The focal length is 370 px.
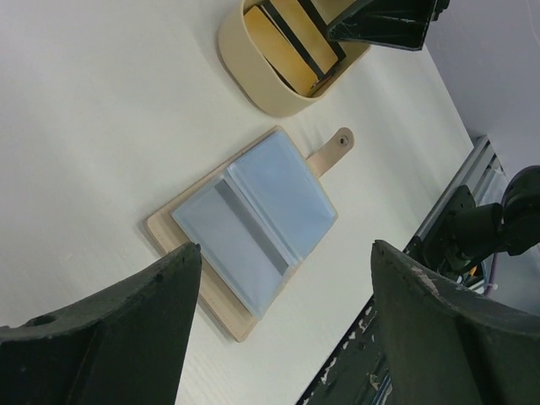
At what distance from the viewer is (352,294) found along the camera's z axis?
0.336 meters

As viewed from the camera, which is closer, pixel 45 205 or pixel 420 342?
pixel 420 342

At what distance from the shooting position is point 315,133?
35.9 centimetres

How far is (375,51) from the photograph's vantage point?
1.576 feet

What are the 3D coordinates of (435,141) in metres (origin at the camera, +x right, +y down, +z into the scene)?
(0.247, -0.091, 0.530)

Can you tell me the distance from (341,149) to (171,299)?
0.253 m

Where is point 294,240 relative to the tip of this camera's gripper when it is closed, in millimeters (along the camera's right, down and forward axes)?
(14, 12, 146)

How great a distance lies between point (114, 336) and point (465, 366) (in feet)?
0.229

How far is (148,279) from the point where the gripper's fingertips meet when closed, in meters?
0.061

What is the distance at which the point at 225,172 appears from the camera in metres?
0.273

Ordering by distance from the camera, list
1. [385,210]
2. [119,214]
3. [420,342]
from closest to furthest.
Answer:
[420,342], [119,214], [385,210]

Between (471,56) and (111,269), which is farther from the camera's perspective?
(471,56)

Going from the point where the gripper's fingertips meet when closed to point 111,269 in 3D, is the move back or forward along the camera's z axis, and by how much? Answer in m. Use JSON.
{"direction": "forward", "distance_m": 0.067}

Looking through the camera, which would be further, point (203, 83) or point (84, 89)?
point (203, 83)

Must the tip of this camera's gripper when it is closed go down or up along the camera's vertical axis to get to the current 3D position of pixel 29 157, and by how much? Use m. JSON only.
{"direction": "up", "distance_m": 0.044}

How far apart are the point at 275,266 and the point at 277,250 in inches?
0.49

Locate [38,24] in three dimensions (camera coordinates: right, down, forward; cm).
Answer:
(-13.9, -10.7, 22.5)

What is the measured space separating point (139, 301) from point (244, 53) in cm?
23.9

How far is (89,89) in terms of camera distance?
0.234 m

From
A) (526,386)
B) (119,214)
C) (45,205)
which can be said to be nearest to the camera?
(526,386)

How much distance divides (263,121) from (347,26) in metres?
0.104

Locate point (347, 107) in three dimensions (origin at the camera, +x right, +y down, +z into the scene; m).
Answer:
(0.087, -0.107, 0.406)

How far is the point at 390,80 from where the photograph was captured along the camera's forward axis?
19.14 inches

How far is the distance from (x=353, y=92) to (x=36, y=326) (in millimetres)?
409

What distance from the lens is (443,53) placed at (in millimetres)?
660

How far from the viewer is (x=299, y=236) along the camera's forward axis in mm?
300

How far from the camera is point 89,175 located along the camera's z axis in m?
0.221
